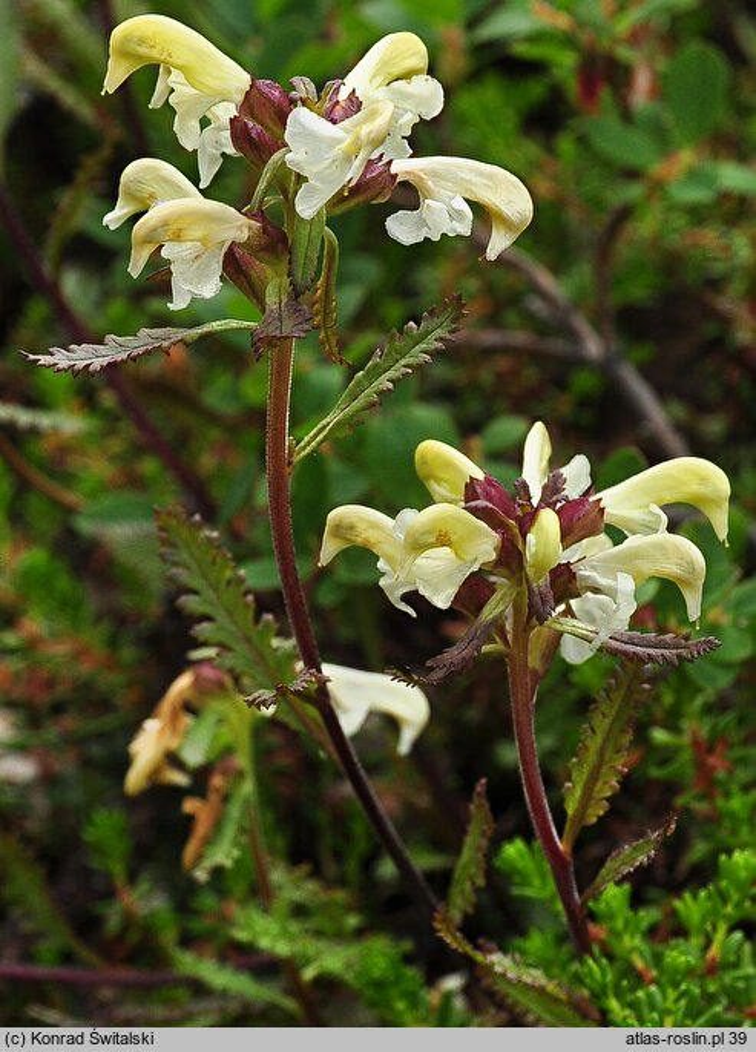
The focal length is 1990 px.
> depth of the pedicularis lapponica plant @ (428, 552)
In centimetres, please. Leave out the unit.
20.1
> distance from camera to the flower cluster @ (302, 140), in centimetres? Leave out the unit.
18.1
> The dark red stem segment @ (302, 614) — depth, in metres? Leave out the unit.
0.205
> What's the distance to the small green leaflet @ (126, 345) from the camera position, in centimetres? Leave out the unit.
19.0
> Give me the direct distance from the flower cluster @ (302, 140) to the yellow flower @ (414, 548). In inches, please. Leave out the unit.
1.6
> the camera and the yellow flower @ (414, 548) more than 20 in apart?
no
